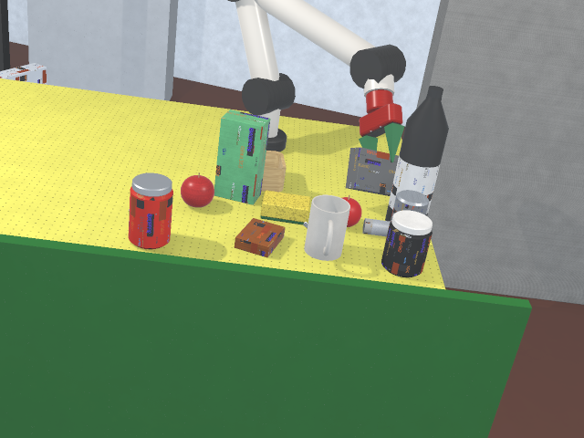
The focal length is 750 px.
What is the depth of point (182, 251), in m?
1.436
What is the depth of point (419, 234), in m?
1.414
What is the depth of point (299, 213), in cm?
158.1
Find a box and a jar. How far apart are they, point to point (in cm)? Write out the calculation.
Box: at (241, 156), depth ≈ 159.9 cm
Jar: at (407, 244), depth ≈ 142.0 cm
Difference across the image ≈ 37.1 cm
Depth difference = 159.9 − 142.0 = 17.9 cm
Total distance = √(difference across the image² + depth difference²) = √(37.1² + 17.9²) = 41.2 cm
